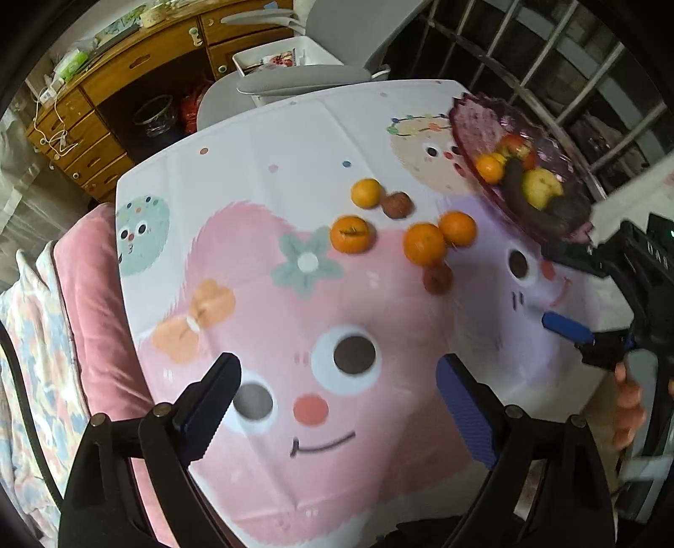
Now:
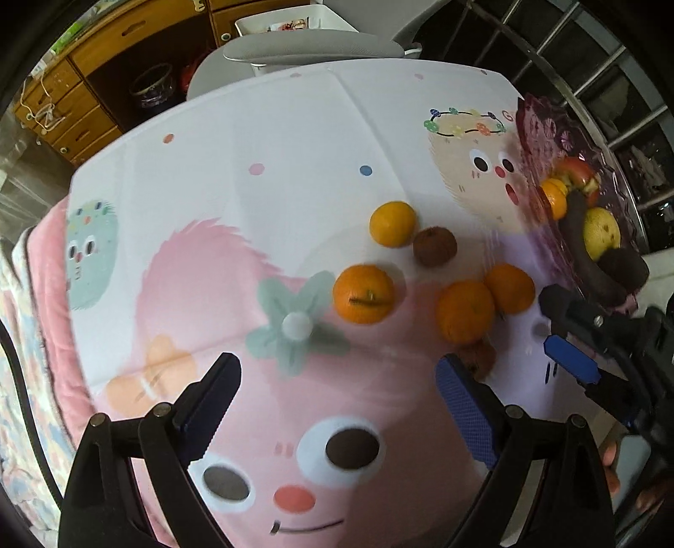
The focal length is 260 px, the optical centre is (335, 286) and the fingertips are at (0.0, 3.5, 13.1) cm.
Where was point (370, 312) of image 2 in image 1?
[355, 244]
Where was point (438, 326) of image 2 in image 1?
[406, 255]
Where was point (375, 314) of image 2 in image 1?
[358, 246]
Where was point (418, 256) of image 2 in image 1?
[386, 212]
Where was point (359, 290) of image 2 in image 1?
[345, 227]
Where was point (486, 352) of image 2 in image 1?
[445, 271]
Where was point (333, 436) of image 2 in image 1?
[339, 345]
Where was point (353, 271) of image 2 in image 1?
[341, 219]
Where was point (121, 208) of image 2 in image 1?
[170, 198]
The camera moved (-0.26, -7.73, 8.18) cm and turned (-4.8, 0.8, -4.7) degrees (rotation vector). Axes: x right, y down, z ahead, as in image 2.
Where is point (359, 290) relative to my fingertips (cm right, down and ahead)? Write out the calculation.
In image 1: (345, 227)
Lens distortion: small
Without the rotation = (345, 227) rotated by (4.8, -0.8, 4.7) degrees = (347, 205)
Disparity in y = 205 - 290 = -85 px
Pixels from centre = 205 - 286 = -81 px
Depth = (focal length · move down - pixels from centre · move ahead) / disparity = (260 · (-7.73) - (-81) · 8.18) / (-85) = (-2009.8 - (-662.58)) / (-85) = -1347.22 / (-85) = 15.8 cm
Right of the camera = (x - centre x) · depth / focal length = (359 - 335) · 15.8 / 260 = 1.5 cm
Down from the camera = (y - centre y) · depth / focal length = (290 - 286) · 15.8 / 260 = 0.2 cm
From the fingertips = (right, down, depth) - fingertips = (1.5, 0.2, 15.8) - (0.0, 3.5, 13.1) = (1.5, -3.3, 2.7) cm
Between the fingers? no
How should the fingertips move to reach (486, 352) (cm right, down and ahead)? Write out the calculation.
In image 1: (445, 271)
Lens distortion: too large to triangulate
Depth ≈ 16.3 cm
Right of the camera ≈ 11.1 cm
Down from the camera ≈ 4.8 cm
From the fingertips = (right, down, depth) - fingertips = (11.1, 4.8, 16.3) - (0.0, 3.5, 13.1) = (11.1, 1.3, 3.2) cm
Between the fingers? no
